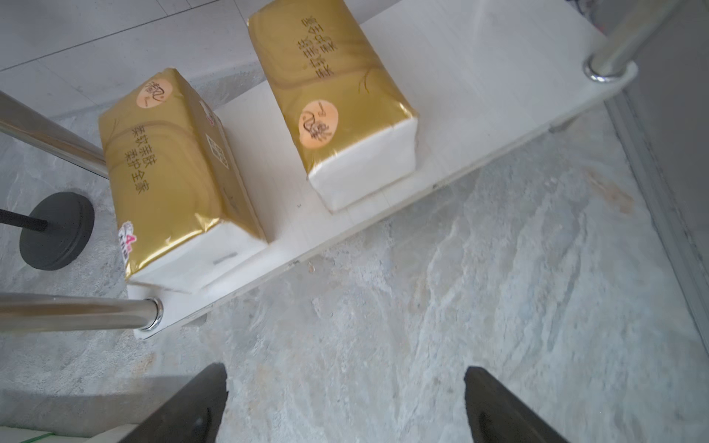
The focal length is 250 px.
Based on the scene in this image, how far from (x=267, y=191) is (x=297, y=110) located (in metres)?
0.100

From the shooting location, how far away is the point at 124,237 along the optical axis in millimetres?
174

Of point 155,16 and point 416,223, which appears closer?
point 416,223

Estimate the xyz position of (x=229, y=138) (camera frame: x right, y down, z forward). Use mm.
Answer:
(-130, -100, 280)

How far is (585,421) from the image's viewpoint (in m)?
0.209

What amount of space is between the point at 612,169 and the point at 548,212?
0.078 metres

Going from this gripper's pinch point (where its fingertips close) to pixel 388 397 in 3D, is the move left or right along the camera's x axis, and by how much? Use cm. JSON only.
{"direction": "right", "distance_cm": 4.2}

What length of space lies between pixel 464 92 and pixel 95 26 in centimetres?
49.5

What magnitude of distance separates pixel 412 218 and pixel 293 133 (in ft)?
0.549

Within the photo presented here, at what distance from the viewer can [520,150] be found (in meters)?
0.280

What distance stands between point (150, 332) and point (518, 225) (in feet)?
1.251

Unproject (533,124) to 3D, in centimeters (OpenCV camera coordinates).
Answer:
(16.6, -8.9, 21.7)

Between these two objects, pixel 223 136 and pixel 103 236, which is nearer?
pixel 223 136

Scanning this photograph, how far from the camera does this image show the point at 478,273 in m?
0.256

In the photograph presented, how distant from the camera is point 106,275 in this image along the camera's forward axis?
0.352 m

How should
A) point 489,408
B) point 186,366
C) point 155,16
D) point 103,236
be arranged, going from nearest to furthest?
point 489,408
point 186,366
point 155,16
point 103,236

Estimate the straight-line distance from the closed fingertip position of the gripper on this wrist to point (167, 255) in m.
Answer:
0.146

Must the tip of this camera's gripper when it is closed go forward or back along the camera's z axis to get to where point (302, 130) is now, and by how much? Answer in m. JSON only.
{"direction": "forward", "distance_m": 0.072}

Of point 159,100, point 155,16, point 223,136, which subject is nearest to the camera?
point 159,100

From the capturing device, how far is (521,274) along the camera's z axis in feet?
0.812

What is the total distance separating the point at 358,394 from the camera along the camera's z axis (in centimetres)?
24.8

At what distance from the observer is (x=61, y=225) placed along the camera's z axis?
1.224 ft

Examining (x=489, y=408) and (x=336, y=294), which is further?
(x=336, y=294)

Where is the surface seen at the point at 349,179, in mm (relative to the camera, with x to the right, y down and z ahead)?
(3, -37, 187)

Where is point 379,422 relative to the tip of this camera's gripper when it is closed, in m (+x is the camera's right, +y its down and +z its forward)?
(0.033, 0.119, 0.143)

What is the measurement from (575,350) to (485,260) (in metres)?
0.101

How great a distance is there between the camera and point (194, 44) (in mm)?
382
